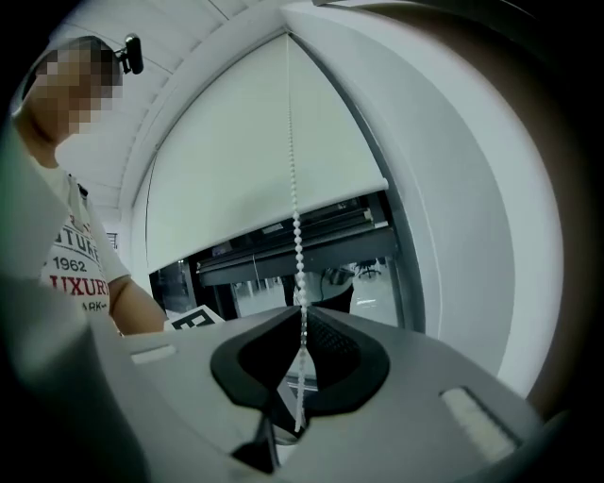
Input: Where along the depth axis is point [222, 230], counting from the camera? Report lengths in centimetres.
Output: 39.8 cm
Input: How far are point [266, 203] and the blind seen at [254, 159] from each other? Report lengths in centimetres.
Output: 15.3 cm
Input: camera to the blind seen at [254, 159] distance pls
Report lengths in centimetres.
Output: 37.2 cm
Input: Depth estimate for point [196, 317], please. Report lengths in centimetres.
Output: 14.5 cm
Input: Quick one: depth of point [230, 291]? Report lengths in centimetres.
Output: 73.0 cm
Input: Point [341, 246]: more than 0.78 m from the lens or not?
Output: no
